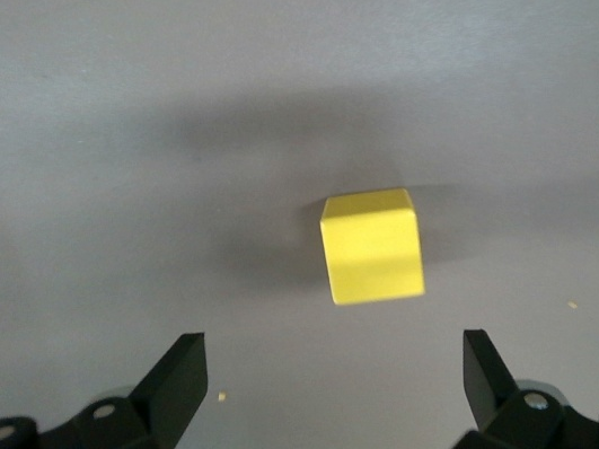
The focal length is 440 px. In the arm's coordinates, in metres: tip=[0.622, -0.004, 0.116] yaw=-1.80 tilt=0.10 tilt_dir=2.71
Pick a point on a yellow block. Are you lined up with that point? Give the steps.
Yellow block: pixel (369, 229)
Spot straight below the gripper: (344, 265)
Gap right in the image ≈ 0.014 m
Gap up in the image ≈ 0.020 m
Image right, in the arm's axes = (cos(yaw), sin(yaw)) = (cos(-1.80), sin(-1.80)) = (-0.227, -0.974)
Image up, in the arm's axes = (-sin(yaw), cos(yaw)) = (0.974, -0.227)
Move = gap right × image right + gap up × image up = 0.014 × (-0.227, -0.974) + 0.020 × (0.974, -0.227) = (0.016, -0.018) m
New position = tip + move = (0.622, -0.004) + (0.016, -0.018) = (0.638, -0.022) m
Distance to move = √(0.016² + (-0.018)²) = 0.024 m
Lined up (within 0.02 m)? 0.024 ≥ 0.02, so no
